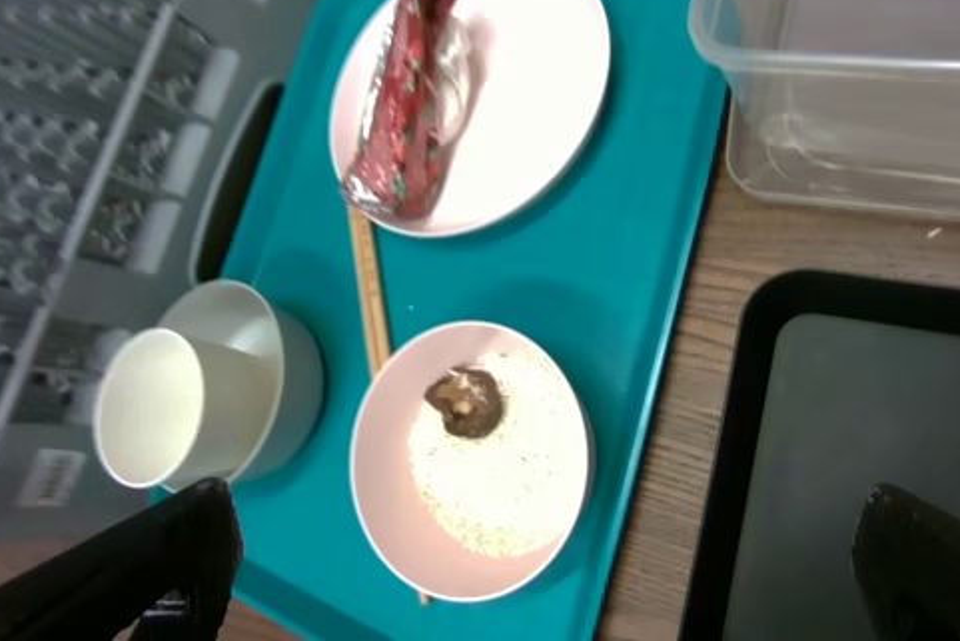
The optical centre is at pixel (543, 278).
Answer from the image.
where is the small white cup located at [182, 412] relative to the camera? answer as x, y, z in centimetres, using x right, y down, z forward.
(-17.2, 6.4, 30.7)
